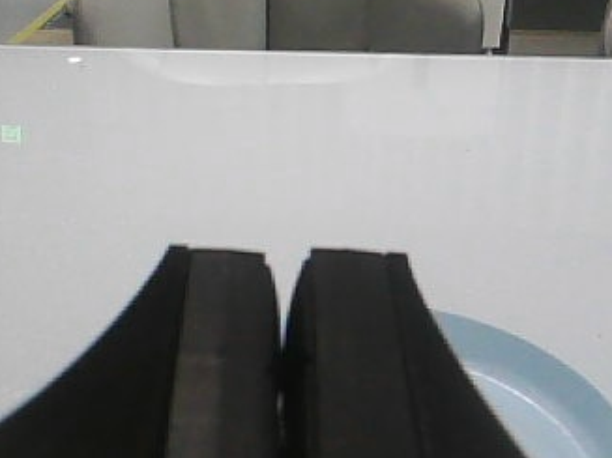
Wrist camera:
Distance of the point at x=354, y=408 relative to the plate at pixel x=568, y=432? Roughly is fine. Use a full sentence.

In the real scene, the plate at pixel x=568, y=432 and the point at x=354, y=408 are separated by 0.35m, point to point.

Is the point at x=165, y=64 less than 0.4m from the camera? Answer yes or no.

No

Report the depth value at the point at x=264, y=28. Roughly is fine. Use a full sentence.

The estimated depth of the point at x=264, y=28 from the camera is 1.15m.

